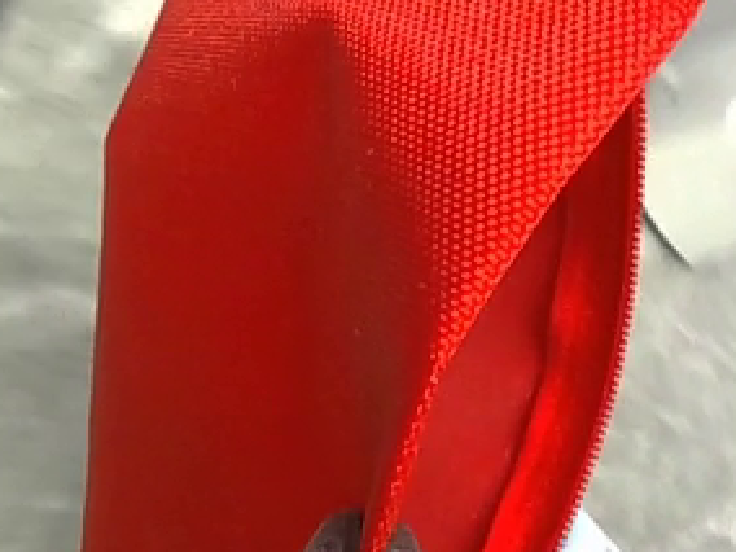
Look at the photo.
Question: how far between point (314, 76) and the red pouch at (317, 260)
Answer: Best guess: 2.4 cm.

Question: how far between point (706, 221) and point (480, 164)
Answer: Best guess: 50.9 cm.

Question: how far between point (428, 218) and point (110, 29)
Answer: Best guess: 29.1 cm.

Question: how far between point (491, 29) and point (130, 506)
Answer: Best guess: 10.5 cm.

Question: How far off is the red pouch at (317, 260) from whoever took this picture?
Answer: Roughly 14.3 cm.

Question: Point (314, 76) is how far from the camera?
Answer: Its depth is about 14.1 cm.

